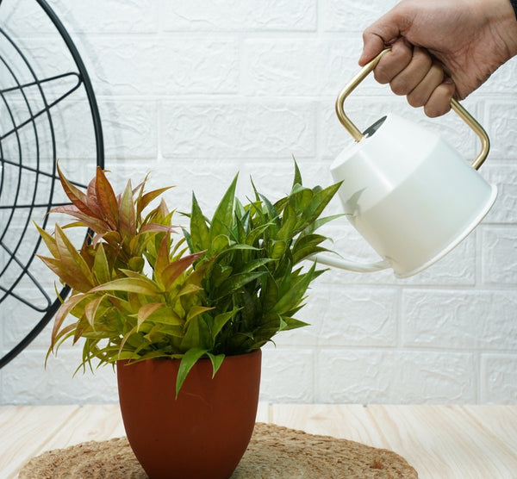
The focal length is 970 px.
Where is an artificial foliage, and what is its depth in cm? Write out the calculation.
Position in the image: (182, 272)
Edge pixels: (65, 283), (324, 249)
Apparent size = sqrt((324 - 65)^2 + (283 - 249)^2) = 261 px
Actual size ≈ 22.0 cm
Depth = focal length * actual size / apparent size = 970 * 22.0 / 261 = 81.8 cm
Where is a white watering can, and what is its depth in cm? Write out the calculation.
Position in the image: (407, 189)
Edge pixels: (364, 68), (434, 261)
Apparent size = sqrt((434 - 364)^2 + (261 - 68)^2) = 205 px
Actual size ≈ 17.6 cm
Depth = focal length * actual size / apparent size = 970 * 17.6 / 205 = 83.3 cm
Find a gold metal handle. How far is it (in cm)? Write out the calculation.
Position in the image: (452, 105)
Edge pixels: (342, 90), (488, 139)
Apparent size = sqrt((488 - 342)^2 + (139 - 90)^2) = 154 px
Actual size ≈ 14.1 cm
Depth = focal length * actual size / apparent size = 970 * 14.1 / 154 = 88.8 cm
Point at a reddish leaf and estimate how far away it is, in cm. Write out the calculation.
Position in the image: (106, 198)
Edge pixels: (97, 166), (115, 227)
Apparent size = sqrt((115 - 97)^2 + (227 - 166)^2) = 64 px
Actual size ≈ 5.3 cm
Depth = focal length * actual size / apparent size = 970 * 5.3 / 64 = 80.3 cm
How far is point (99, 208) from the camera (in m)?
0.819
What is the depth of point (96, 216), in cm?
82.0
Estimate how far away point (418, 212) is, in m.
0.823
